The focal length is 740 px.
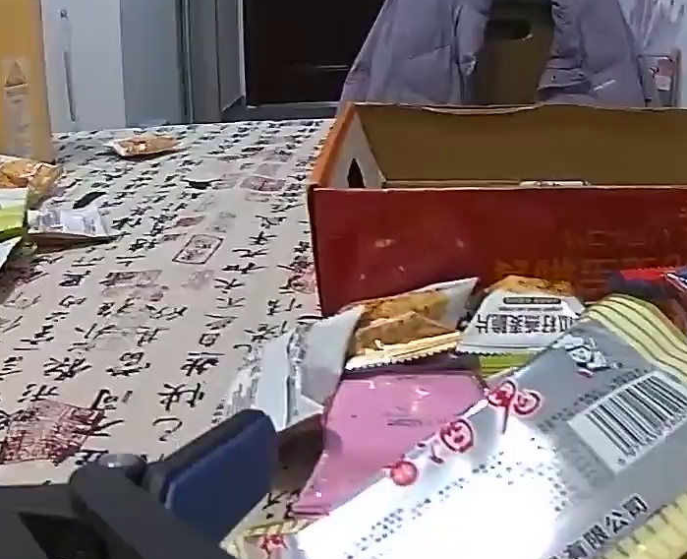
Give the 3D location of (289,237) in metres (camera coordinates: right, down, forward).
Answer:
(-0.037, -0.027, 0.493)

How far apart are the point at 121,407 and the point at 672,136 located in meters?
0.455

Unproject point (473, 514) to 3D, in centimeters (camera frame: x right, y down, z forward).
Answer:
(3.2, 6.2, 18.7)

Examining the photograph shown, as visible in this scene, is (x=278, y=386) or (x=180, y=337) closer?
(x=278, y=386)

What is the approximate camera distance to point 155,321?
38.7 centimetres

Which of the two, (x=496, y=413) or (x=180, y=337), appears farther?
(x=180, y=337)

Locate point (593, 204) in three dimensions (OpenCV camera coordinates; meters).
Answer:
(0.118, -0.036, 0.335)

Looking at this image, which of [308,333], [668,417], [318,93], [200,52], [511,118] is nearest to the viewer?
[668,417]

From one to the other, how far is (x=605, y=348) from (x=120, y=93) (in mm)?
2865

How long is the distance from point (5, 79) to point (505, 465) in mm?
624

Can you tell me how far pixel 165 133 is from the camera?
2.718 ft

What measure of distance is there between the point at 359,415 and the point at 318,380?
0.021 metres

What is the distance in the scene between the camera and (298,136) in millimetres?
769

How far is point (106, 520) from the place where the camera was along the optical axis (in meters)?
0.083

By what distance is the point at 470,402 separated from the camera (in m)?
0.268

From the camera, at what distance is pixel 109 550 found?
85mm

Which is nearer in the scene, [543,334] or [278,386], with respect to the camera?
[278,386]

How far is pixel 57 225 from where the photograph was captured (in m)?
0.498

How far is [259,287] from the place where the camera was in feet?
1.375

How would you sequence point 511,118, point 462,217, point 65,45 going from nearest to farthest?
point 462,217, point 511,118, point 65,45

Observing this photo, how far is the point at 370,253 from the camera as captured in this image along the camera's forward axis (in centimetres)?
35.8

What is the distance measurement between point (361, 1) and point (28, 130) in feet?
14.281
